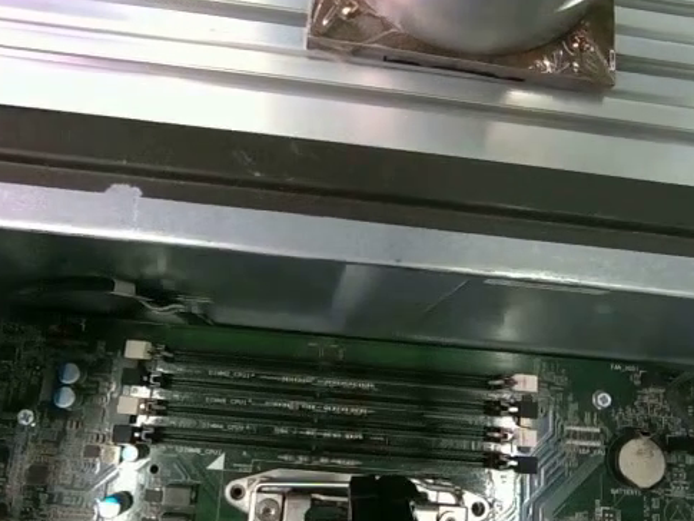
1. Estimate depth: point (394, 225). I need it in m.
0.087 metres.
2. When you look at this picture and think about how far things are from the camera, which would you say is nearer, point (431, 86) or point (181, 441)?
Point (181, 441).
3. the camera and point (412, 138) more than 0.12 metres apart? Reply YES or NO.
YES.
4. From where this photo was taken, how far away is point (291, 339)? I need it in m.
0.228 metres.
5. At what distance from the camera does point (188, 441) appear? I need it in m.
0.215 metres.
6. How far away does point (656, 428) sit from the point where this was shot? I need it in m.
0.234 metres.
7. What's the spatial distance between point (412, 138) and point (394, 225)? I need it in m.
0.206 metres.
